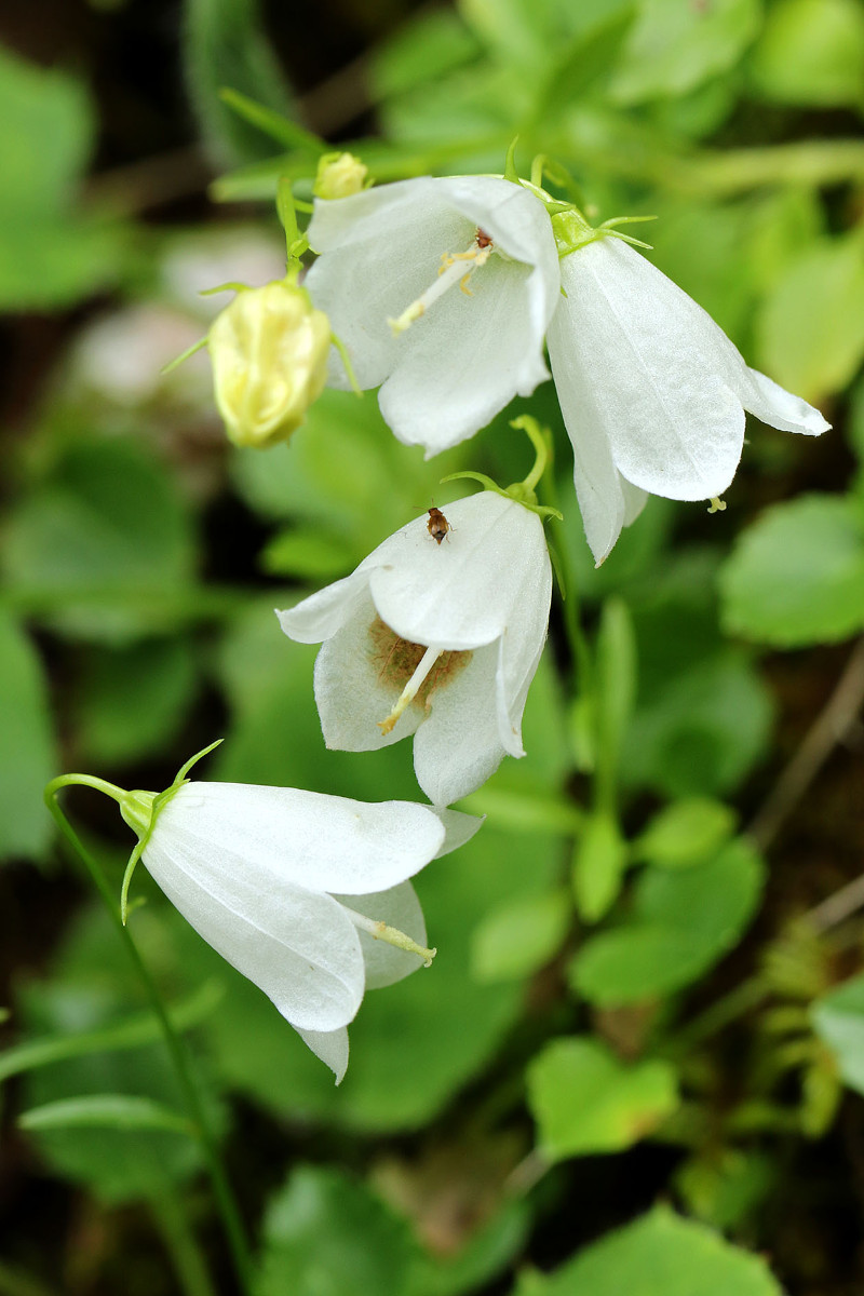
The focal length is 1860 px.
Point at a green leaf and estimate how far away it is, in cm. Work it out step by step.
Location: (671, 929)
Edge pixels: (585, 994), (759, 862)
Apparent span = √((759 - 585)² + (994 - 862)²) = 218 px
Physical span ≈ 1.9 cm
Distance from the camera = focal length · physical span / apparent span = 1860 · 1.9 / 218 = 16.2 cm
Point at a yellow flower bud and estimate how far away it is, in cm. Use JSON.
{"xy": [268, 362], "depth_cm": 10.7}
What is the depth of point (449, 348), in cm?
11.9
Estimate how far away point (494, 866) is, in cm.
18.7
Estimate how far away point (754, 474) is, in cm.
21.6
